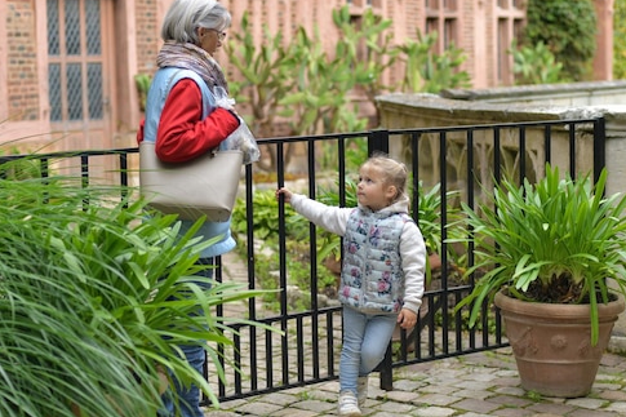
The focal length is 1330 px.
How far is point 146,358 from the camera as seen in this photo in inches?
159

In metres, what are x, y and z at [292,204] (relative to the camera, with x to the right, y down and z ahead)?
(-0.09, -0.02, 5.50)

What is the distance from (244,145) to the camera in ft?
16.4

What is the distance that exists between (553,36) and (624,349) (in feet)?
58.4

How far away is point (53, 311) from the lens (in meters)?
3.61

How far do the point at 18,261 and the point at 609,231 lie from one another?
289 centimetres

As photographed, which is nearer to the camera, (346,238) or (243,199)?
(346,238)

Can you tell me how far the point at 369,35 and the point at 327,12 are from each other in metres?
0.72

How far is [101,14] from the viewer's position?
15.4 metres

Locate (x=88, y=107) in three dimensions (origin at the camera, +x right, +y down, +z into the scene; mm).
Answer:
(-2599, -1165, 15374)

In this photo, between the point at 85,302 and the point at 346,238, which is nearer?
the point at 85,302

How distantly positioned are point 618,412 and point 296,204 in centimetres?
163

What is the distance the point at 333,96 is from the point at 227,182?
1246 cm

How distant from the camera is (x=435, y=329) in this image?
7.66m

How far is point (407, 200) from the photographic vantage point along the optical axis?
552 centimetres

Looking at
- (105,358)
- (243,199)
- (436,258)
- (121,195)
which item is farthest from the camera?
(243,199)

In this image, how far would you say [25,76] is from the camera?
14255 mm

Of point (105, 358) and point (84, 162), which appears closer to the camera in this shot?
point (105, 358)

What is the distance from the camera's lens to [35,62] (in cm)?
1435

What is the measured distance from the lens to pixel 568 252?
5.74 metres

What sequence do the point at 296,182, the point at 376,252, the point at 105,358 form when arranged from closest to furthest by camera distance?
the point at 105,358
the point at 376,252
the point at 296,182

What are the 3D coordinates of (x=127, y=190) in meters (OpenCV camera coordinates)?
(-0.61, -0.06, 4.39)

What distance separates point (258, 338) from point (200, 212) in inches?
112
